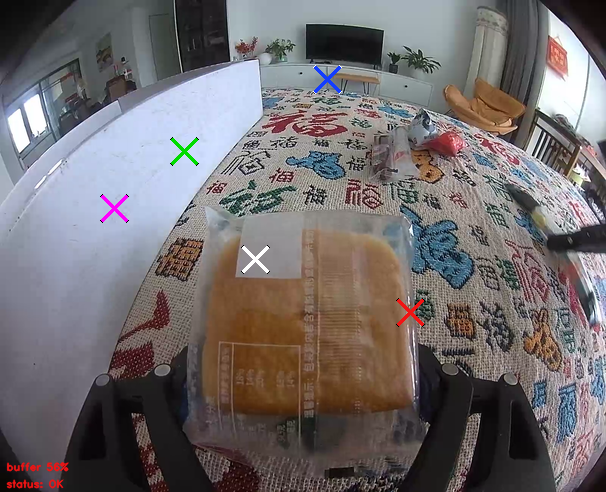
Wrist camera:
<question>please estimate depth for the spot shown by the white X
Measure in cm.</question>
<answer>8.2 cm</answer>
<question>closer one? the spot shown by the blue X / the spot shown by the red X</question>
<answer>the spot shown by the red X</answer>
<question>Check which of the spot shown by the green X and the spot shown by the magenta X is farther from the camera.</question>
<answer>the spot shown by the green X</answer>
